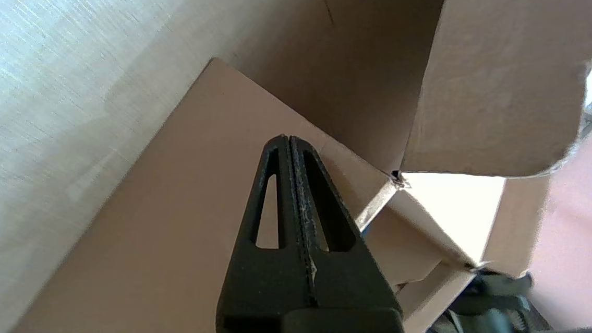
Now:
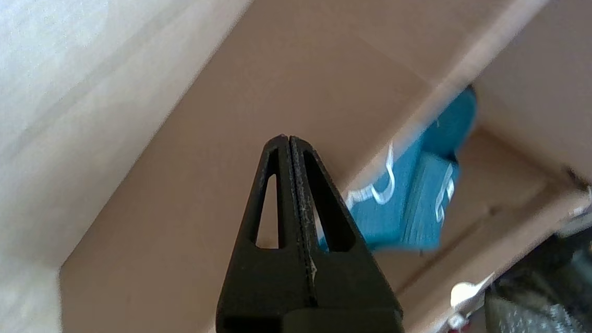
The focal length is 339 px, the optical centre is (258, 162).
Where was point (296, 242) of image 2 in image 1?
on the gripper
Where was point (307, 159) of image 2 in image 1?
on the gripper
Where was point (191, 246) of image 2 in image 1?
out of view
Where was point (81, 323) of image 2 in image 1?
out of view
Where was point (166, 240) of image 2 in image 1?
out of view
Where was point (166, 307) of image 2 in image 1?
out of view
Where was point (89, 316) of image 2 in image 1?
out of view
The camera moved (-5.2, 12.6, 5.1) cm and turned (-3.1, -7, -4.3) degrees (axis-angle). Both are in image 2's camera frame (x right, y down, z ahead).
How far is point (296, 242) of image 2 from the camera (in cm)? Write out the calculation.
In image 1: it moves with the camera, so can't triangulate
Depth: about 8.1 cm
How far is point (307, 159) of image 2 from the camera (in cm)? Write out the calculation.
In image 1: it moves with the camera, so can't triangulate
Depth: about 11.4 cm
